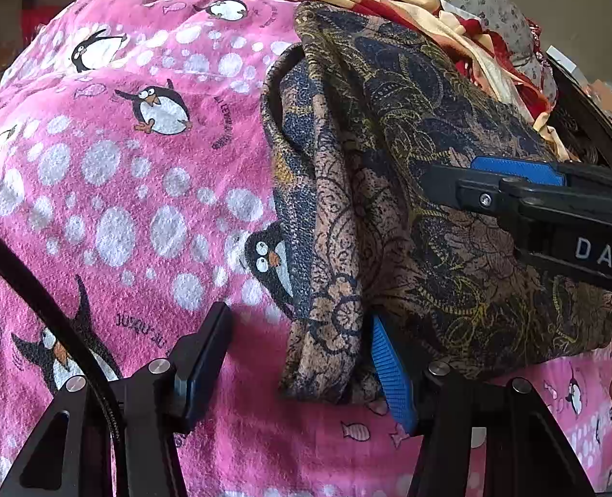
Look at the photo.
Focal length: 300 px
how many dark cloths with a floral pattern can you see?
there's one dark floral cloth.
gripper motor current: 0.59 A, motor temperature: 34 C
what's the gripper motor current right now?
0.59 A
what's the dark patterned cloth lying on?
a pink sheet with penguins on it
Please tell me the depth of the spot at (422, 156) as seen from the camera. In mm, please.
Around 182 mm
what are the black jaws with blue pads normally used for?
gripping and holding things
